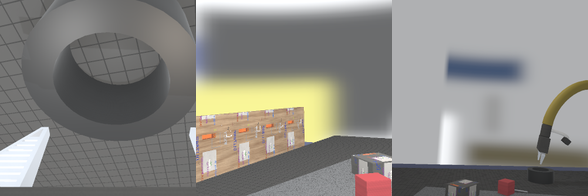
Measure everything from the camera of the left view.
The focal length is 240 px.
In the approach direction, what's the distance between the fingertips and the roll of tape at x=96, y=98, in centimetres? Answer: approx. 6.2 centimetres
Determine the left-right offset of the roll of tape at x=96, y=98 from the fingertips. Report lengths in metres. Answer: left by 0.019 metres
